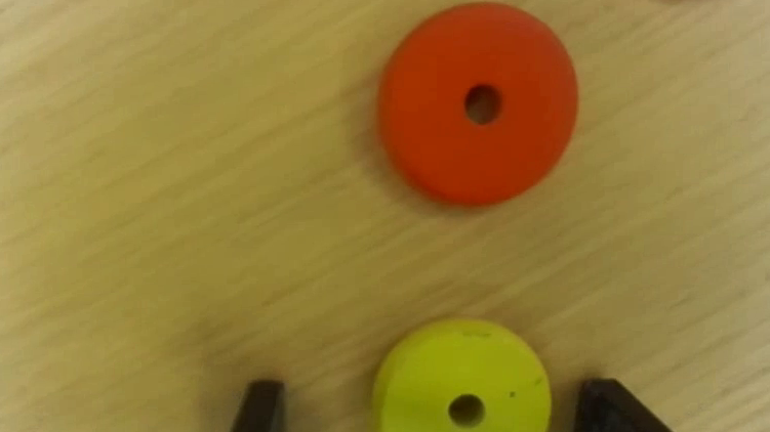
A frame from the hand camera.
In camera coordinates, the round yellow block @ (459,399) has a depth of 16 cm.
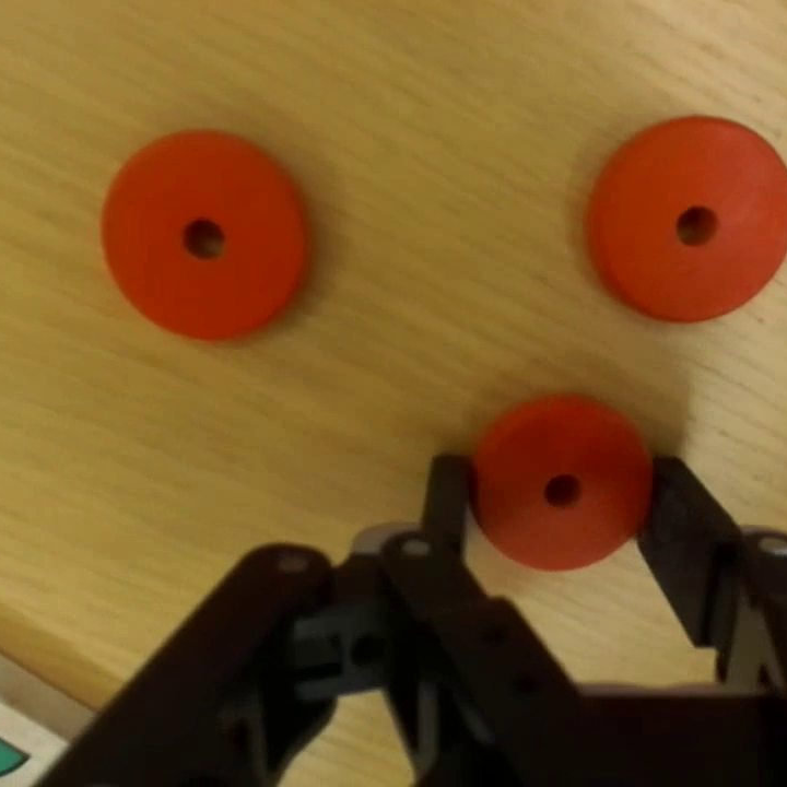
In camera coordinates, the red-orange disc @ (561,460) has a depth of 16 cm.
